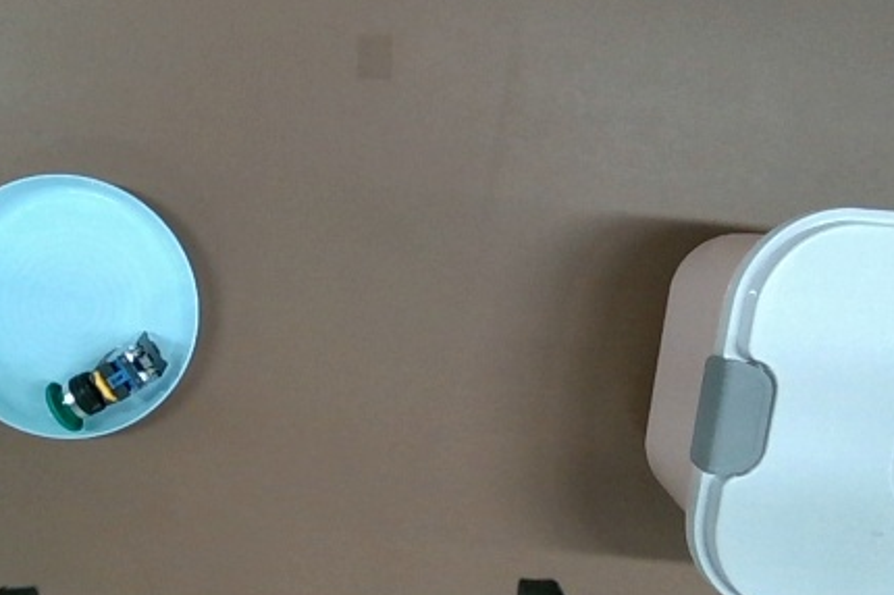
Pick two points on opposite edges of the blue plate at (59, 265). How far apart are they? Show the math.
True size ≈ 18.3 cm
Edge pixels: (64, 175), (64, 437)
Size in the image = 437 − 175 = 262 px
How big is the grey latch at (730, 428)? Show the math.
True size ≈ 6.4 cm
Edge pixels: (722, 477), (743, 362)
Size in the image = √((743 − 722)² + (477 − 362)²) = 117 px
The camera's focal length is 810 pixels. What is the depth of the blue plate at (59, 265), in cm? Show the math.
Distance from the camera = focal length × true size / size in the image = 810 × 18.3 / 262 = 56.6 cm
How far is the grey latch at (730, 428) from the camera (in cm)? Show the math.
Distance from the camera = focal length × true size / size in the image = 810 × 6.4 / 117 = 44.3 cm
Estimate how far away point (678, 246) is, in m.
0.576
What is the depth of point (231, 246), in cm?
56.9
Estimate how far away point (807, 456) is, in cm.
43.4
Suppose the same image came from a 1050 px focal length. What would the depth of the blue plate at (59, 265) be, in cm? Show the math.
Distance from the camera = focal length × true size / size in the image = 1050 × 18.3 / 262 = 73.3 cm
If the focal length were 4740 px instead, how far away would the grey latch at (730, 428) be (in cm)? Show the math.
Distance from the camera = focal length × true size / size in the image = 4740 × 6.4 / 117 = 259.3 cm
